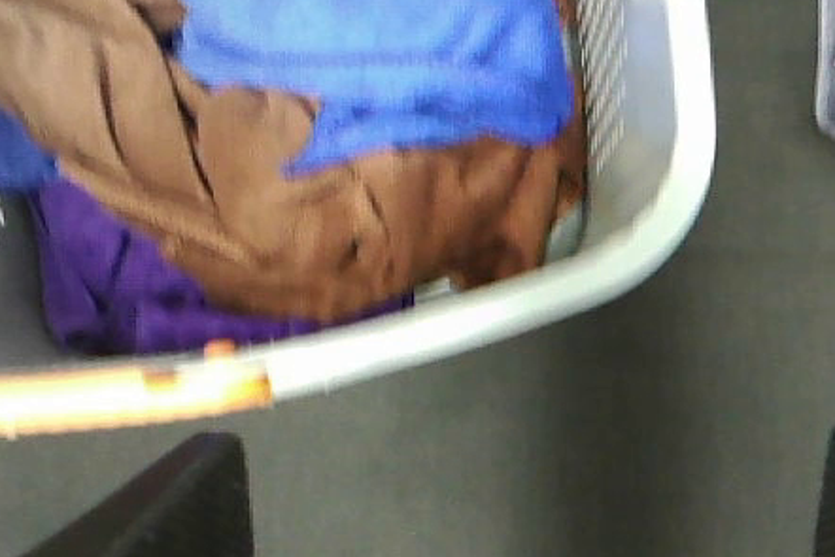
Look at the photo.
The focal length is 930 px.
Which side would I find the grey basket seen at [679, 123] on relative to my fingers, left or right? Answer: Confirmed: right.
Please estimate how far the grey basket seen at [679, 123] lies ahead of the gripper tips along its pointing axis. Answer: 13.0 cm along the approach axis.
